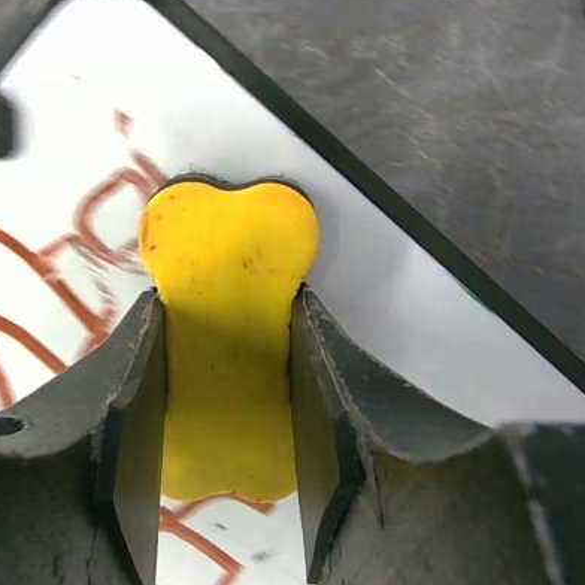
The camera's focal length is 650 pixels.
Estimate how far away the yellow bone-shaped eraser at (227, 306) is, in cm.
14.0
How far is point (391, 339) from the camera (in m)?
0.156
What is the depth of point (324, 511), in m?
0.078
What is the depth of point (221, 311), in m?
0.135
